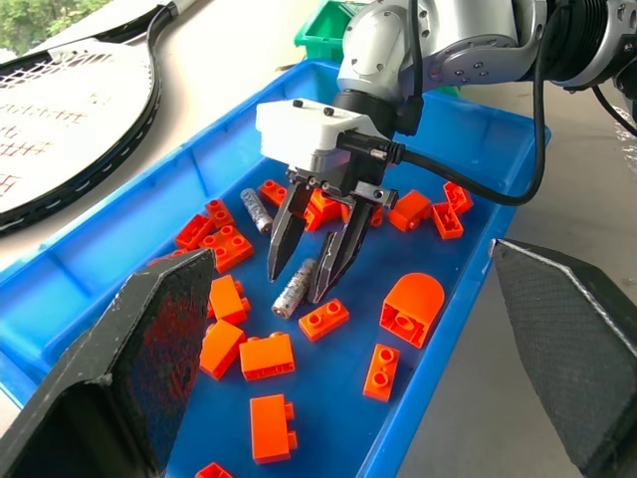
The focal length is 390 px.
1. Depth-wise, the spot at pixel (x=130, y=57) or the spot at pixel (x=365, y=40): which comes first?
The spot at pixel (x=365, y=40), it seems.
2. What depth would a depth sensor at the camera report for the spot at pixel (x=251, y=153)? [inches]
Somewhere near 13.2 inches.
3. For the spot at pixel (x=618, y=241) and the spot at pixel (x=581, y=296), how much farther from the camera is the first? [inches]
The spot at pixel (x=618, y=241) is farther by 8.6 inches.
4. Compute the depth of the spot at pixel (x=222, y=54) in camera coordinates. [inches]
Roughly 19.6 inches.
